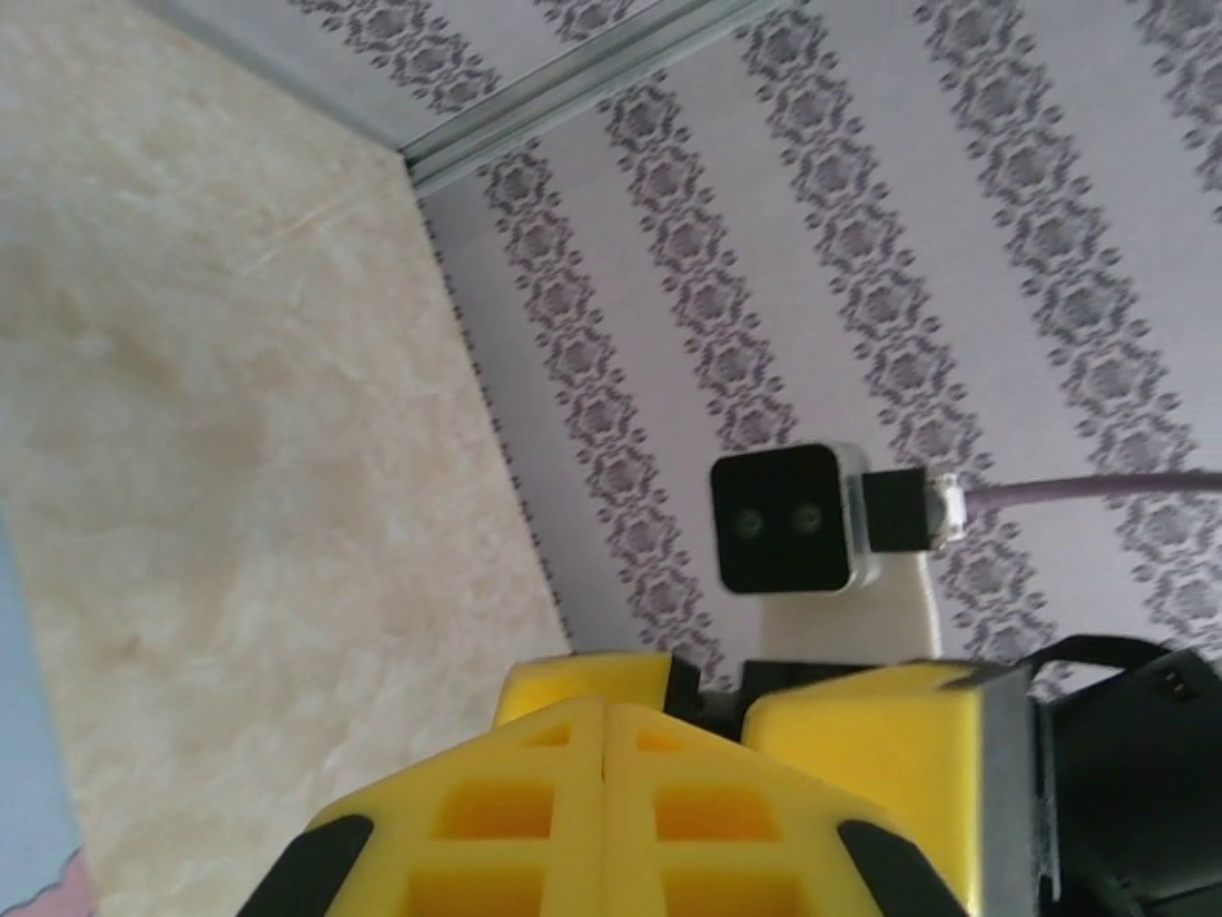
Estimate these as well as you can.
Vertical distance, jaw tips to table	9.3 in.
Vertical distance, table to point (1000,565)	13.8 in.
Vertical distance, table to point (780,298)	10.3 in.
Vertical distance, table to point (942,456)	13.3 in.
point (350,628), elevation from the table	0.0 in.
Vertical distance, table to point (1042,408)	16.6 in.
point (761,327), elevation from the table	9.4 in.
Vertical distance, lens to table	10.8 in.
